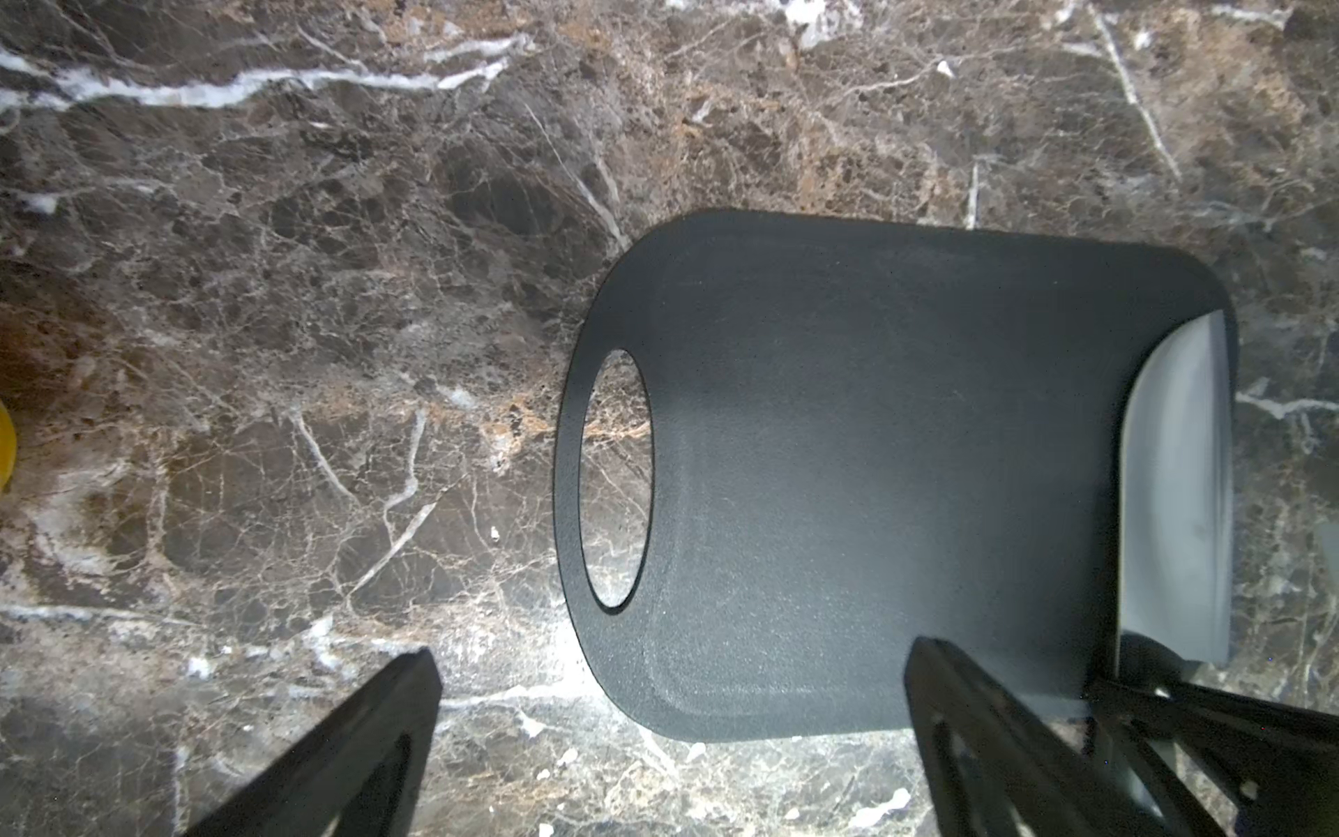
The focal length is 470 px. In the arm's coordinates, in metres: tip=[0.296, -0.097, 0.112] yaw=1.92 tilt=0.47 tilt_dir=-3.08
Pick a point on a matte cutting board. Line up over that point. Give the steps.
Matte cutting board: pixel (890, 376)
Where the gripper would land: (622, 530)
Gap right in the image: about 0.117 m
Gap up in the image: about 0.061 m
Image right, in the arm's axes = (cos(yaw), sin(yaw)) = (cos(1.92), sin(1.92)) = (-0.342, 0.940)
Image up, in the arm's axes = (-sin(yaw), cos(yaw)) = (-0.940, -0.342)
Move = gap right * image right + gap up * image up = 0.117 * (-0.342, 0.940) + 0.061 * (-0.940, -0.342) = (-0.097, 0.089) m
Target = tip + move = (0.296, -0.097) + (-0.097, 0.089) = (0.199, -0.008) m
Distance to move = sqrt((-0.097)^2 + 0.089^2) = 0.132 m
Already lined up (within 0.02 m)? 0.132 >= 0.02, so no
